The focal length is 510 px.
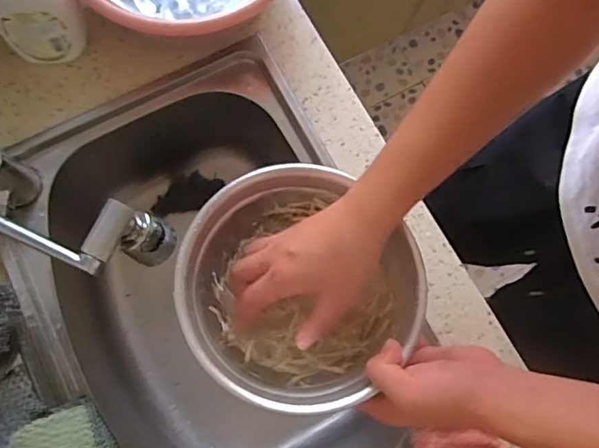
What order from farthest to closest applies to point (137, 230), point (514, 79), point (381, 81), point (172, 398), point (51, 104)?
point (381, 81)
point (172, 398)
point (51, 104)
point (137, 230)
point (514, 79)

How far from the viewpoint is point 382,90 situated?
149.1 centimetres

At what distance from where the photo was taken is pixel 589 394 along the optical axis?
0.39 m

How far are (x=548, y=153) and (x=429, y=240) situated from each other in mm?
158

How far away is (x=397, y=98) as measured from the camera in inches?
58.66

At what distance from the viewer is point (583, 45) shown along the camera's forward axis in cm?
40.0

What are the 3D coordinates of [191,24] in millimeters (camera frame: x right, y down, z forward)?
(-117, -215, 540)

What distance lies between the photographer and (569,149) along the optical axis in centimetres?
54.4

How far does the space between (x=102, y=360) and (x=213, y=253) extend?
1.165 ft

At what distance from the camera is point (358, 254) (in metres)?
0.42

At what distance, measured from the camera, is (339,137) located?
649 mm

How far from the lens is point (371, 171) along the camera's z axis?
0.42 metres

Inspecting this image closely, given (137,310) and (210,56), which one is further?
(137,310)

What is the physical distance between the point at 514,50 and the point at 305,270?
0.23 m

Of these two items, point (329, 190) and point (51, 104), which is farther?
point (51, 104)

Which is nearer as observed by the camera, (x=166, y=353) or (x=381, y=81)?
(x=166, y=353)

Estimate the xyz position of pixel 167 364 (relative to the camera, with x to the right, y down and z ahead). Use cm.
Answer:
(-20.1, 21.3, 76.4)

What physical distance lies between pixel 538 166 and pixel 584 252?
121 mm

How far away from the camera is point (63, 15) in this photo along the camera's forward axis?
0.57 metres

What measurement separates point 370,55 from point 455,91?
1165mm

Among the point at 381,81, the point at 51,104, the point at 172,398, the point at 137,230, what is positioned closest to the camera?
the point at 137,230

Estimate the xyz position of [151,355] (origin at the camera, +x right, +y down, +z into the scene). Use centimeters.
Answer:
(-22.5, 19.9, 76.0)

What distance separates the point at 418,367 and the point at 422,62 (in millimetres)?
1228
